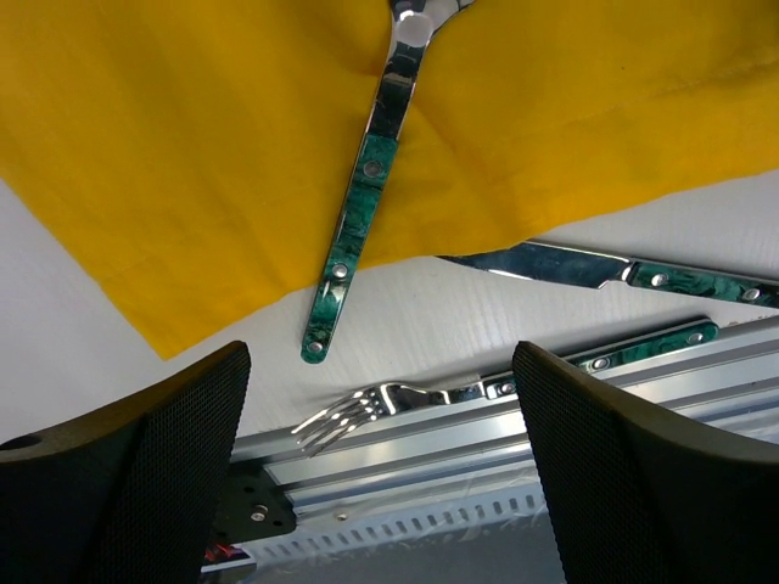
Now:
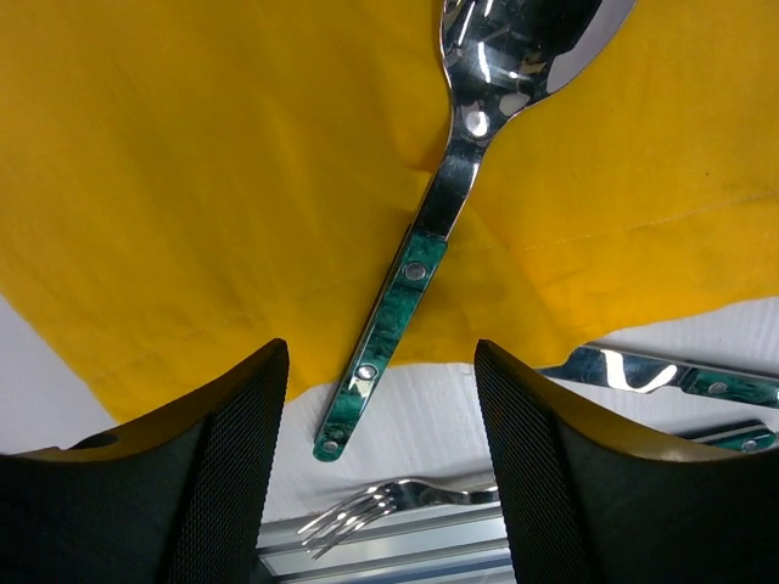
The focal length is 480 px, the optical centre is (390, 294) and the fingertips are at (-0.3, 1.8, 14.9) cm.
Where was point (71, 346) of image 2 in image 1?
[83, 248]
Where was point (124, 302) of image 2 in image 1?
[126, 208]
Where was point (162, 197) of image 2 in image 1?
[152, 110]
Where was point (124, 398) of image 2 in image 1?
[131, 297]
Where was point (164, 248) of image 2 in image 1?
[158, 158]
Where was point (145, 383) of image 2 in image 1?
[148, 284]
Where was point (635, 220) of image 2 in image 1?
[565, 116]
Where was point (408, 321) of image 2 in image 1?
[371, 218]
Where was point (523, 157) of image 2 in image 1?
[458, 59]
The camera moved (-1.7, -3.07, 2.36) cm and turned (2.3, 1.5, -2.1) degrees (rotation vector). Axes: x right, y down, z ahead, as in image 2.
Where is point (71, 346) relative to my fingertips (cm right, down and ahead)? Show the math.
Same point in image 1: (83, 248)
Lens distortion: small
Without the rotation = (83, 248) rotated by (-2.3, -1.5, 2.1) degrees = (68, 255)
Disparity in y = 255 - 346 = -91 px
Pixels from centre = 255 - 294 = -39 px
Depth = (focal length * move down - pixels from centre * move ahead) / disparity = (480 * (-3.07) - (-39) * 2.36) / (-91) = (-1473.6 - (-92.04)) / (-91) = -1381.56 / (-91) = 15.2 cm
Right of the camera ≈ -10.3 cm
Down from the camera ≈ 1.7 cm
From the fingertips = (right, down, depth) - fingertips = (-10.3, 1.7, 15.2) - (-0.3, 1.8, 14.9) = (-10.0, -0.1, 0.3) cm
Is that point where the fingertips would close? no
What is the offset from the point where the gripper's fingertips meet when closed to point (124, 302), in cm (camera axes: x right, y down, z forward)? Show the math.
Same point in image 1: (126, 208)
Lens distortion: small
Without the rotation = (126, 208) rotated by (-2.3, -1.5, 2.1) degrees = (114, 217)
Disparity in y = 217 - 302 = -85 px
Pixels from centre = 217 - 294 = -77 px
Depth = (focal length * move down - pixels from centre * move ahead) / disparity = (480 * (-3.07) - (-77) * 2.36) / (-85) = (-1473.6 - (-181.72)) / (-85) = -1291.88 / (-85) = 15.2 cm
Right of the camera = (x - centre x) * depth / focal length = (124 - 390) * 15.2 / 480 = -8.4 cm
Down from the camera = (y - centre y) * depth / focal length = (302 - 294) * 15.2 / 480 = 0.3 cm
From the fingertips = (right, down, depth) - fingertips = (-8.4, 0.3, 15.2) - (-0.3, 1.8, 14.9) = (-8.1, -1.5, 0.3) cm
Is that point where the fingertips would close? no
